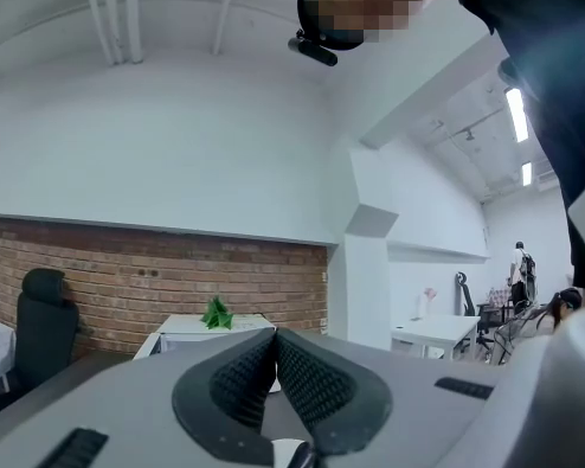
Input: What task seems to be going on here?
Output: A gripper seems to be working over a grey tabletop, though the exact task isn't clear.
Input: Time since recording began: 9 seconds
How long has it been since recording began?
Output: 9 seconds
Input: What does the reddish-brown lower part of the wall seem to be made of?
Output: It seems to be made of bricks.
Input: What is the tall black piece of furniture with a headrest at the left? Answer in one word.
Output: Chair
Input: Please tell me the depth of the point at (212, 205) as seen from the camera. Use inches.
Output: I'd say 34.1 inches.
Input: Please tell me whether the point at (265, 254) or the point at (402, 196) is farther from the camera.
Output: Probably the point at (402, 196).
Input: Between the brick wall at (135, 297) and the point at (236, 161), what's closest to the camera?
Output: The closer one is the brick wall at (135, 297).
